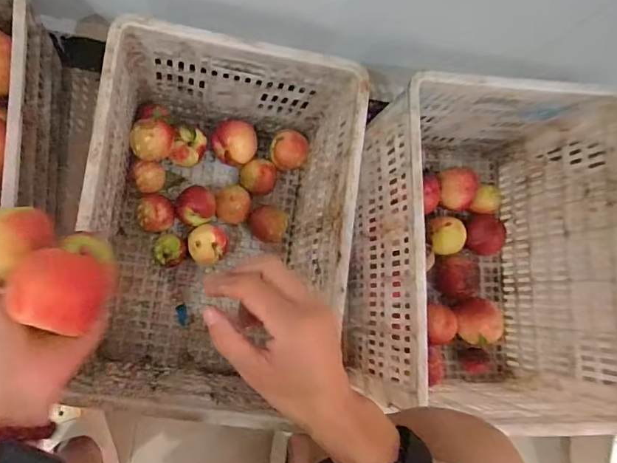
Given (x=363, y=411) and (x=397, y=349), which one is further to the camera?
(x=397, y=349)

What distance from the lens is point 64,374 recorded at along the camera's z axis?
277 mm

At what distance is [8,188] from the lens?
1.523ft

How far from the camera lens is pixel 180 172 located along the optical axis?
779 mm

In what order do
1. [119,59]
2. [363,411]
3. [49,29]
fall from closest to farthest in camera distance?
[363,411] → [119,59] → [49,29]

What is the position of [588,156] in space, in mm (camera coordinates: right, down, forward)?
(422, -114, 780)

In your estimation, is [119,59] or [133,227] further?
[133,227]

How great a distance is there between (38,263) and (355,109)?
44.4 cm

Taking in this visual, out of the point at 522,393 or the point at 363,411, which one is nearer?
the point at 363,411

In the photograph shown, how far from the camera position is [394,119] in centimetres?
69.9

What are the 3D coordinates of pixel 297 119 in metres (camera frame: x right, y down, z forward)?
(-0.024, -0.187, 0.756)

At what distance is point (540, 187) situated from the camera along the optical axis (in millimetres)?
859

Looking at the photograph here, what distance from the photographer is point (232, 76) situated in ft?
2.07

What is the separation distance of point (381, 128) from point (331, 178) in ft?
0.48

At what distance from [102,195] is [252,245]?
322 millimetres

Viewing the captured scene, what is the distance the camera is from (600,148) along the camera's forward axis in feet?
2.50

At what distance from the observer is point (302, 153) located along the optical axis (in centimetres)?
75.9

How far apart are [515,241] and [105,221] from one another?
73.7cm

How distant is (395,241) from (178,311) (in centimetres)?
38.1

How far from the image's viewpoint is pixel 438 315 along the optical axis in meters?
0.82

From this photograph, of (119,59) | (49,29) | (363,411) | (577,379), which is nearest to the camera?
(363,411)

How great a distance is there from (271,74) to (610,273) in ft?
1.87

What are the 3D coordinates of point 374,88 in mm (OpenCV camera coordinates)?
(104, -243, 797)
